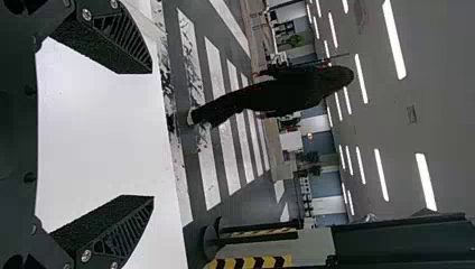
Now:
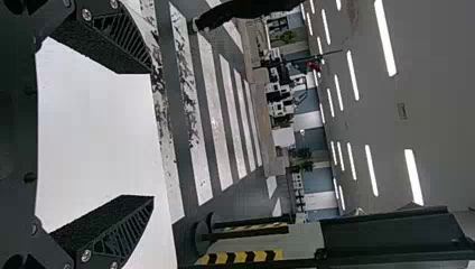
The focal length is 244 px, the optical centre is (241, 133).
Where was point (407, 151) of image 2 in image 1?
[418, 156]
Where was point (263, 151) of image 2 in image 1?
[271, 155]
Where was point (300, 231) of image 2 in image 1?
[310, 237]
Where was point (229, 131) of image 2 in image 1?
[236, 135]
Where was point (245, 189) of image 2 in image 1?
[253, 194]
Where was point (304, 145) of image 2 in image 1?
[311, 149]
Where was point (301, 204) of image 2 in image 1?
[309, 209]
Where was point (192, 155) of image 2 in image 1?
[200, 159]
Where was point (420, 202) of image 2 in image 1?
[433, 207]
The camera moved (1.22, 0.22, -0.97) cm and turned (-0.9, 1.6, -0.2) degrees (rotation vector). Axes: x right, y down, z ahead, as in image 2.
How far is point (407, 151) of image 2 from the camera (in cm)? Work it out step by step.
Match in image 1: (418, 156)
Lens distortion: small
With the camera's turn undone = (418, 156) rotated by (0.9, -1.6, 0.2) degrees = (408, 152)
Shift in x = 408 − 407 = 1 px, too small to triangulate
Estimated depth ≈ 369.7 cm
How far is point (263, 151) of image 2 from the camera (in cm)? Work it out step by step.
Match in image 1: (271, 155)
Lens distortion: small
With the camera's turn undone = (271, 155) rotated by (0.9, -1.6, 0.2) degrees = (264, 151)
Shift in x = 264 − 263 = 1 px, too small to triangulate
Estimated depth ≈ 689.2 cm
